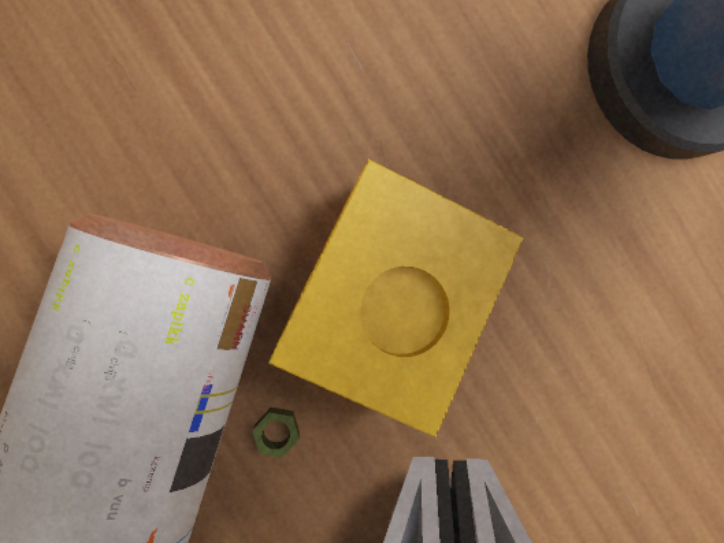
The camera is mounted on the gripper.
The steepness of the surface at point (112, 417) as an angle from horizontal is 11°.
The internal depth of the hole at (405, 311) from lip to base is 6 millimetres.
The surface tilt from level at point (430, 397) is 0°.
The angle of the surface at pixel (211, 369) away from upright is 39°.
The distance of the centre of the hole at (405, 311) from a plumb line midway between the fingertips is 28 millimetres.
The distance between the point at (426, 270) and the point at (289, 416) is 89 millimetres.
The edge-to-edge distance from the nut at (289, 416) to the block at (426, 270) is 25 millimetres.
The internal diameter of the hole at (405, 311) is 29 millimetres.
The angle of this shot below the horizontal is 85°.
